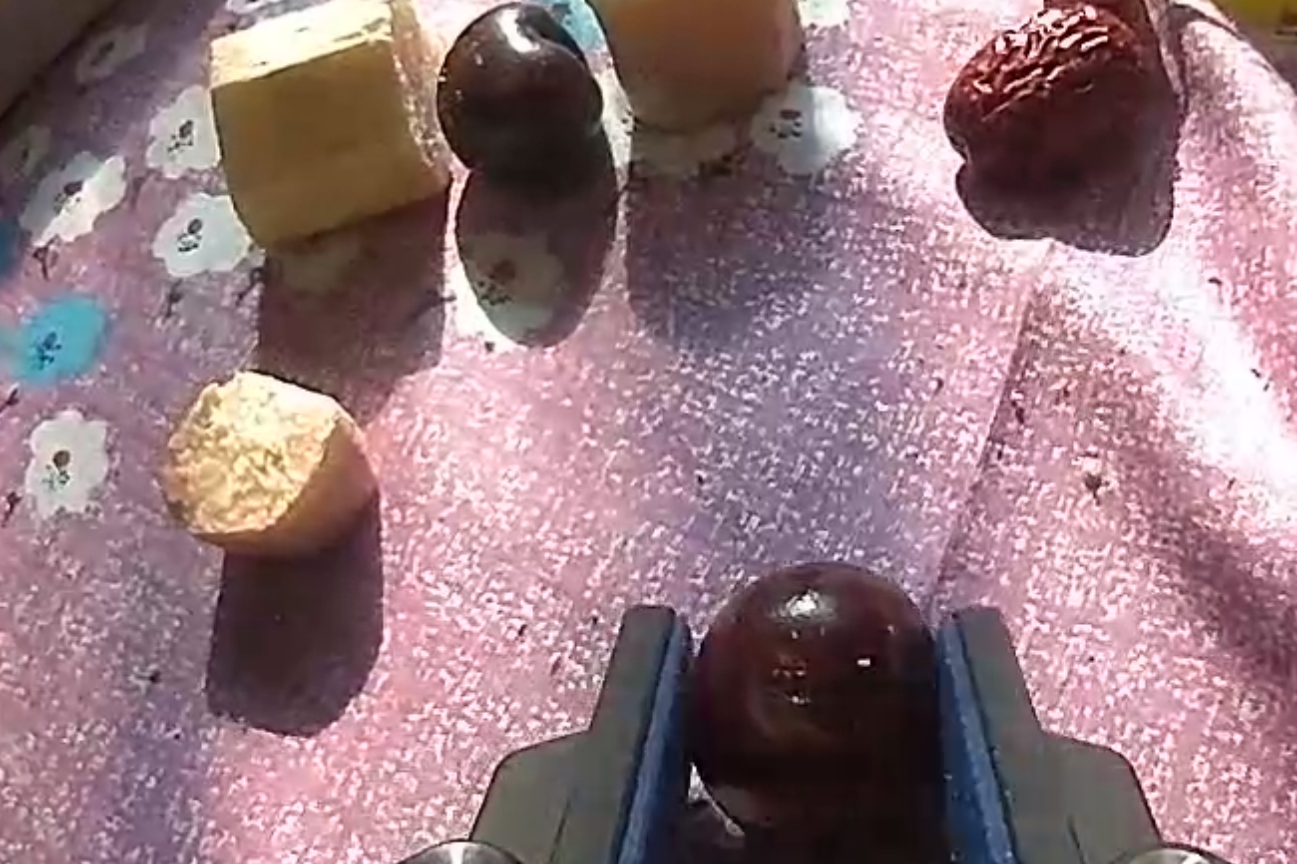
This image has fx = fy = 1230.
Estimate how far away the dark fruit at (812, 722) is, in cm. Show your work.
Actual span ≈ 2.6 cm
Endpoints: (812, 565), (812, 833)
Span in the image = 833 − 565 = 268 px
Depth = focal length × actual span / span in the image = 1230 × 2.6 / 268 = 11.9 cm
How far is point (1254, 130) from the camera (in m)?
0.151
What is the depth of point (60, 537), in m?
0.162
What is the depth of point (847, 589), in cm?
11.7
